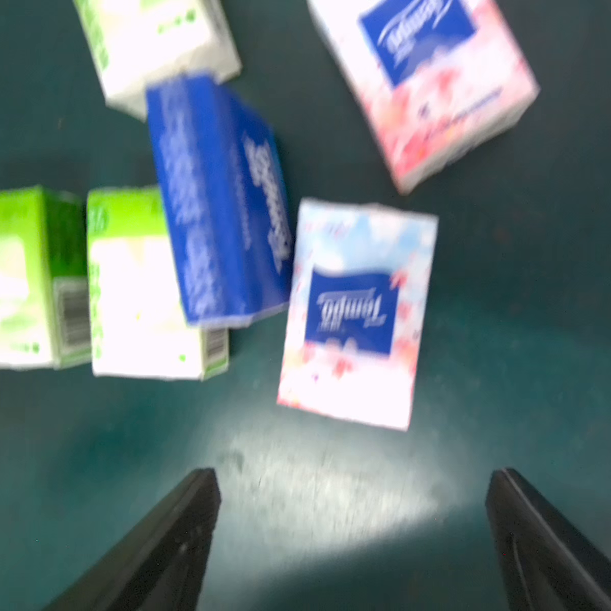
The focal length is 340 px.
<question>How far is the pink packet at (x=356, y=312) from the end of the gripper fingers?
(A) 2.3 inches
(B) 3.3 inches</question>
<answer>(A) 2.3 inches</answer>
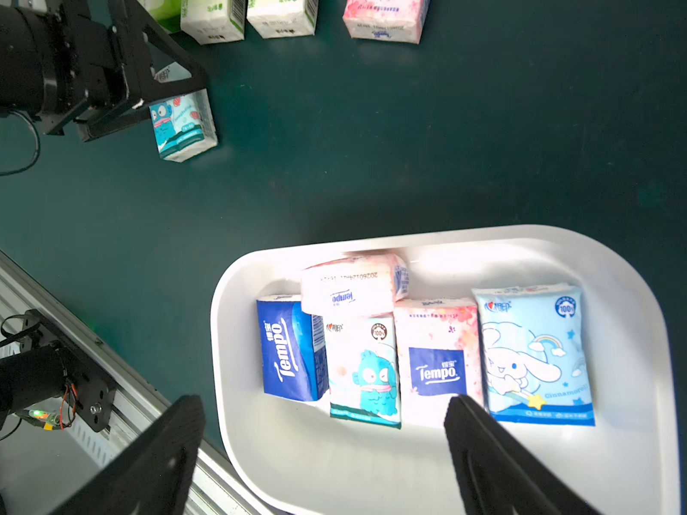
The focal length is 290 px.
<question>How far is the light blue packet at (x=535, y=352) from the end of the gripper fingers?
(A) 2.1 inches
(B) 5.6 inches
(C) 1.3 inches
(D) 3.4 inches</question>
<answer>(B) 5.6 inches</answer>
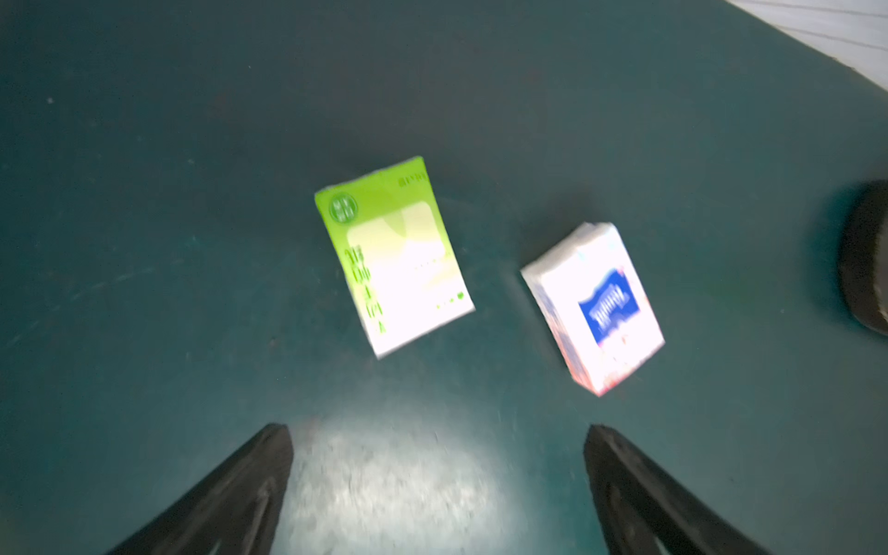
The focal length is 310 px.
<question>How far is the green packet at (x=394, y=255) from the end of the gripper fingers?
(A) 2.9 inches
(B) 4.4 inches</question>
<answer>(A) 2.9 inches</answer>
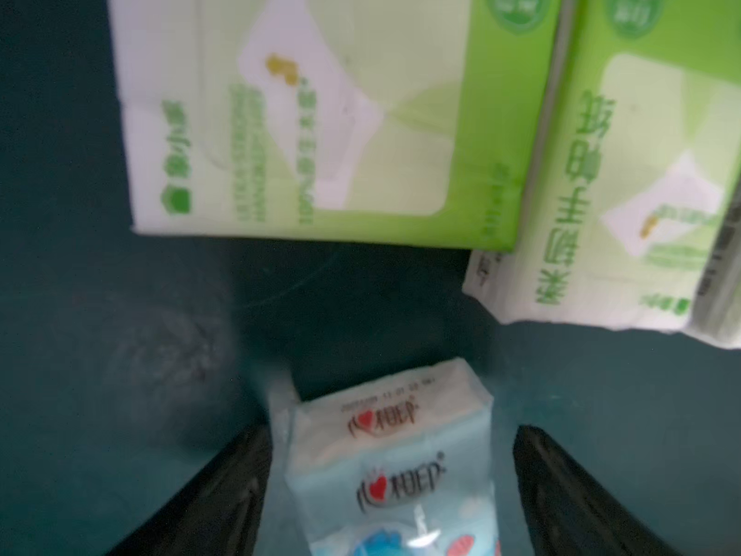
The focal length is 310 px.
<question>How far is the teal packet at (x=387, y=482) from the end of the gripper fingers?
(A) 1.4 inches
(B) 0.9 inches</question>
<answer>(B) 0.9 inches</answer>
